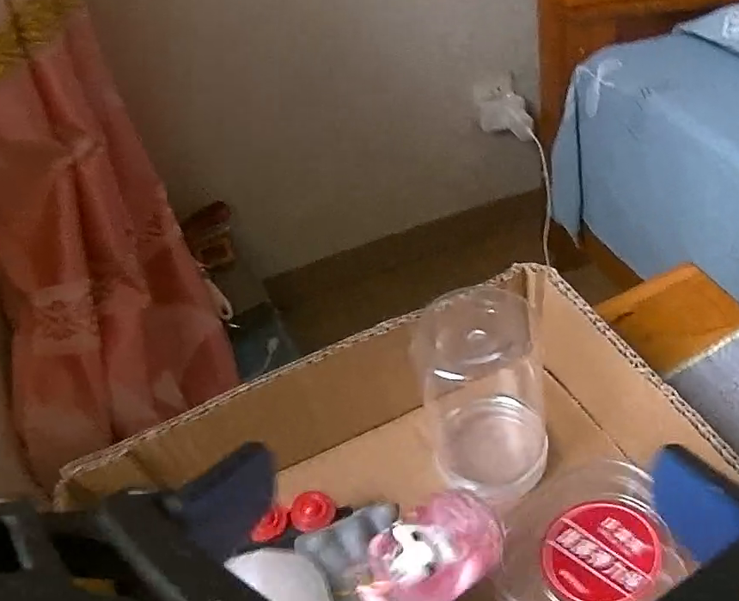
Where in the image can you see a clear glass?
(485,401)

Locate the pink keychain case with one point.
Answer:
(433, 552)

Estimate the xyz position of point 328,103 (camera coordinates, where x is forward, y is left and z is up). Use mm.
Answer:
(1055, 75, 332)

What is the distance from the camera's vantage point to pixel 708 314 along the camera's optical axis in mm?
352

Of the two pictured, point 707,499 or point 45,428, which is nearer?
point 707,499

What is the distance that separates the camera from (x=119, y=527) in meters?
0.09

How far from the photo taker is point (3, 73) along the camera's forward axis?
543mm

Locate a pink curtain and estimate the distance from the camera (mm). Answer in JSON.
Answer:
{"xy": [68, 187], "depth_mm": 658}

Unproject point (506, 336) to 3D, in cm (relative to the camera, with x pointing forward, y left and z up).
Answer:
(23.7, -5.1, -1.4)

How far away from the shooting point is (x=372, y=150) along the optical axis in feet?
3.75

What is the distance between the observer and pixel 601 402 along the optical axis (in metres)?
0.29

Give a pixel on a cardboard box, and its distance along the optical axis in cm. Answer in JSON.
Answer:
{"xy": [334, 393], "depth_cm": 29.6}

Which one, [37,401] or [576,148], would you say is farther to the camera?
[576,148]

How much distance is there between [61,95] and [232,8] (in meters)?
0.39

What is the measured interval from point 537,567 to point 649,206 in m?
0.77

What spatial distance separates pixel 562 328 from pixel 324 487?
0.14 m

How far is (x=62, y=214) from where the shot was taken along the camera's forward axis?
0.67m

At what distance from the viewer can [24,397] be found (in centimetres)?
67.4

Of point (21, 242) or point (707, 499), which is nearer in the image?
point (707, 499)

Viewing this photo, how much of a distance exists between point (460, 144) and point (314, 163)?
0.947ft

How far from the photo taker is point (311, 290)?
4.103 ft
